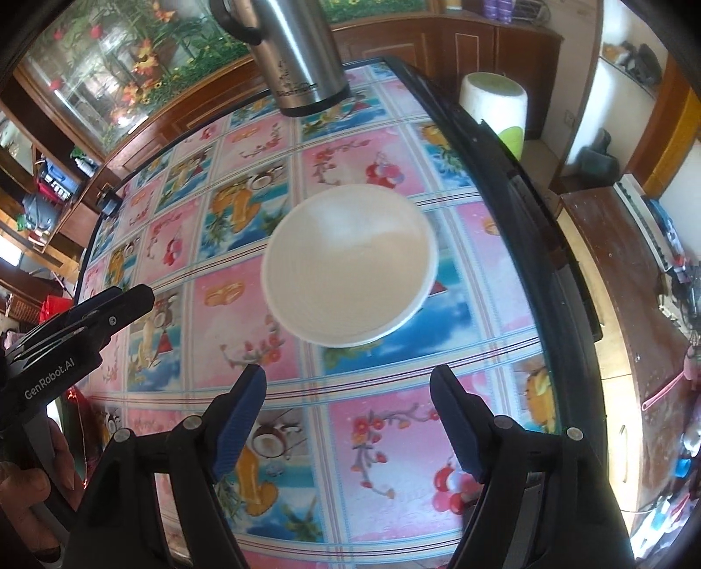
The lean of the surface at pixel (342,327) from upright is 33°.
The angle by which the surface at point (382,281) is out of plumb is 81°.
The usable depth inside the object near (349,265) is 4cm.
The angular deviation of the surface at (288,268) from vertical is 40°.
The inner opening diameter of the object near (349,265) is 12cm.
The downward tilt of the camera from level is 63°.
